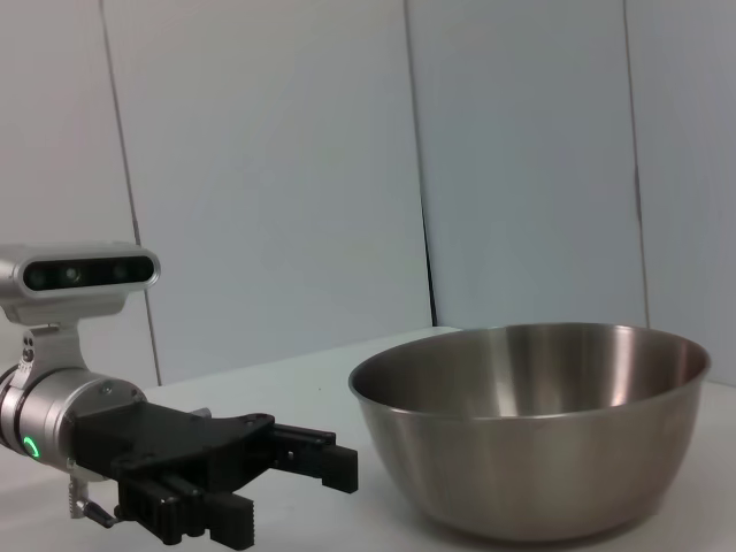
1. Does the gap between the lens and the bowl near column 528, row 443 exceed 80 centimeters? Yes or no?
no
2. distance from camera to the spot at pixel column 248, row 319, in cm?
92.5
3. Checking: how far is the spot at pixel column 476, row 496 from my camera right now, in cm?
38.0
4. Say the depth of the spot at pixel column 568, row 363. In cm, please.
50.3
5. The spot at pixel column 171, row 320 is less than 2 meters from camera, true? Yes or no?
yes
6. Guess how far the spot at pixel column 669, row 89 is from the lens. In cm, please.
65.1
